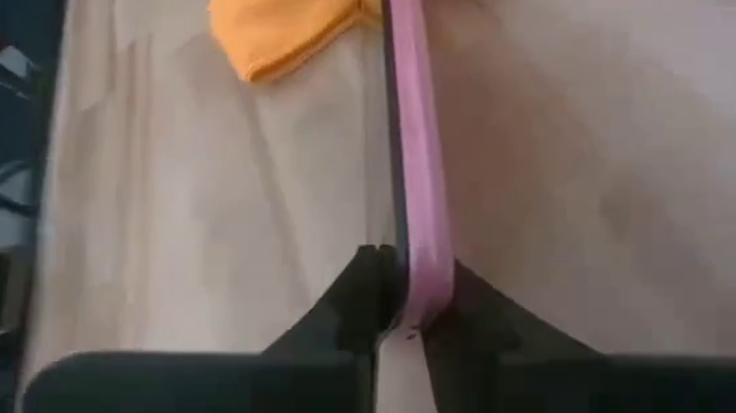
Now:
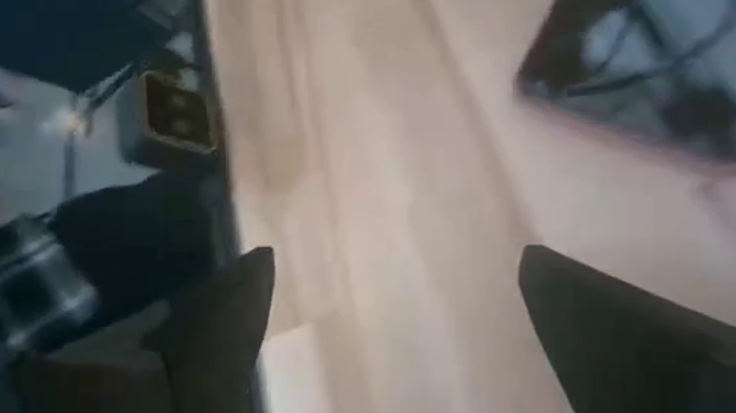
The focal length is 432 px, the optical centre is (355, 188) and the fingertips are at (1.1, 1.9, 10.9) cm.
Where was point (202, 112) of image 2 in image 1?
[0, 278]
